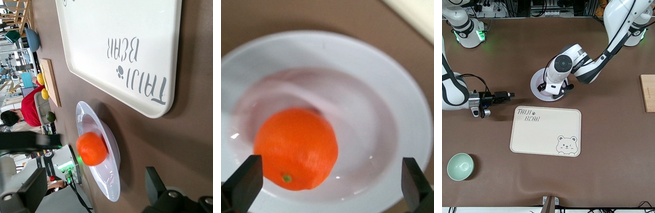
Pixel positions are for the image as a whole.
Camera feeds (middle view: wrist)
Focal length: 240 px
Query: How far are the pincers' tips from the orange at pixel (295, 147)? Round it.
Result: 4 cm.
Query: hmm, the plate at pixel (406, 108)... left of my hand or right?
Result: Right.
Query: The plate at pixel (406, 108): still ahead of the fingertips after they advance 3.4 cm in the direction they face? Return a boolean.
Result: True
